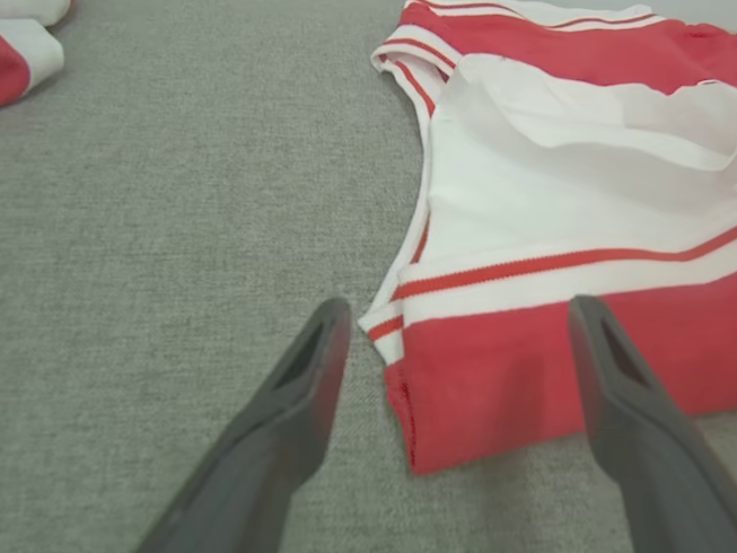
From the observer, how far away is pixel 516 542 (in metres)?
0.114

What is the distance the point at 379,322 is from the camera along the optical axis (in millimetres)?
147

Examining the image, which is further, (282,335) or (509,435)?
(282,335)

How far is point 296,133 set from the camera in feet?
0.673

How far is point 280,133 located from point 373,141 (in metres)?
0.033

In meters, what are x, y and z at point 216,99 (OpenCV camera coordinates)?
(-0.056, -0.067, 0.220)

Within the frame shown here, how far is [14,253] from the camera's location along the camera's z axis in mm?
162

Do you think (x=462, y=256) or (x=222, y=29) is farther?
(x=222, y=29)

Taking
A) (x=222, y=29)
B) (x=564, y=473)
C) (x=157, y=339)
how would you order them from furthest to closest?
(x=222, y=29)
(x=157, y=339)
(x=564, y=473)

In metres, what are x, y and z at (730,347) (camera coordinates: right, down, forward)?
(0.096, 0.019, 0.131)

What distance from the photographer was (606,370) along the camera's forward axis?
8.2 cm

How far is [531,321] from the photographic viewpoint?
129 mm

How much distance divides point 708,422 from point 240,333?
0.128 meters

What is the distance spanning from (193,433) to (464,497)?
0.063m

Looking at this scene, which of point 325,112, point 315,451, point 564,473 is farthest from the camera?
point 325,112

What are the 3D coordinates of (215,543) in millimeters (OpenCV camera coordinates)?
(-18, 31, 65)

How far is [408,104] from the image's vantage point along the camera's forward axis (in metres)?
0.226

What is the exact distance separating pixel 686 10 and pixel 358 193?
52.1 cm

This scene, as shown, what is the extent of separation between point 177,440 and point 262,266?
0.175ft

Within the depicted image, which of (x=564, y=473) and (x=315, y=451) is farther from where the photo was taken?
(x=564, y=473)

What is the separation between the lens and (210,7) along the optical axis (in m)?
0.292

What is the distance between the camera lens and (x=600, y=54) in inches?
10.20

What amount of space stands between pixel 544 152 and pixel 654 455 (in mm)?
126
